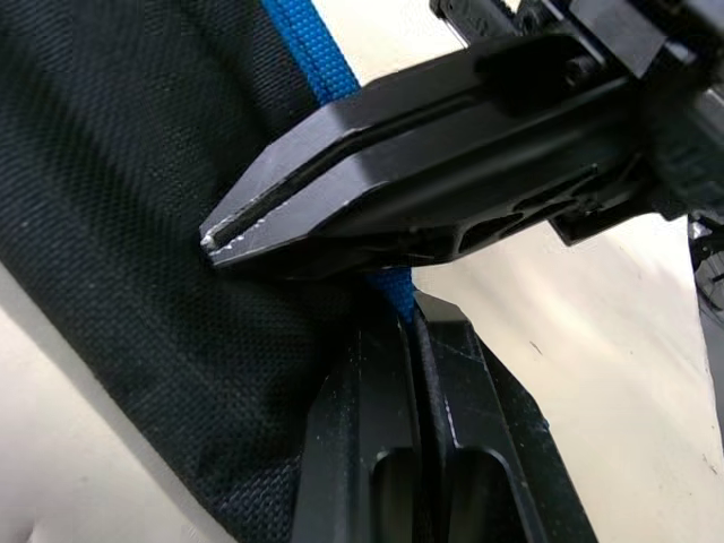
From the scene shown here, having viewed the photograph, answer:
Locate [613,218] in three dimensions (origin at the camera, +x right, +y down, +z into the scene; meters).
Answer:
(0.056, -0.012, 0.098)

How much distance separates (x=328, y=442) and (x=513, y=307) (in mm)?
104

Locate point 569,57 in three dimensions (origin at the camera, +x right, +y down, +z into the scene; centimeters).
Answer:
(3.6, -3.7, 7.6)

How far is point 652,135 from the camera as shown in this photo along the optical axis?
74 mm

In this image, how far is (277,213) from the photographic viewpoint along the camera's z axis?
2.70 inches

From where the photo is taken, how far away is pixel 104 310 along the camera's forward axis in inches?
2.69

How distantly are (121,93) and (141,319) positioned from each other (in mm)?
40

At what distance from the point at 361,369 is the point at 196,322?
0.091 ft

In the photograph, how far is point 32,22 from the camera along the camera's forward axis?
2.90 inches

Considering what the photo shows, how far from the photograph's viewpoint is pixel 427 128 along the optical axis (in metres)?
0.07

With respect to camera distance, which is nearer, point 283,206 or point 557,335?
point 283,206

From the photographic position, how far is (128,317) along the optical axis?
6.9cm

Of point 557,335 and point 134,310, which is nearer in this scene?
point 134,310

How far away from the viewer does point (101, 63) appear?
0.08 metres

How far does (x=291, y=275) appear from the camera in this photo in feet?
0.26

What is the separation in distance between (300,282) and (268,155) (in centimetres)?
2.4

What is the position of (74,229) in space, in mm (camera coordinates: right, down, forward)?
(-44, -7, 68)

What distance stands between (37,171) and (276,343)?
46 mm

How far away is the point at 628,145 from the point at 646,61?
1.3 cm

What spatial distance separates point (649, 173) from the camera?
84 millimetres
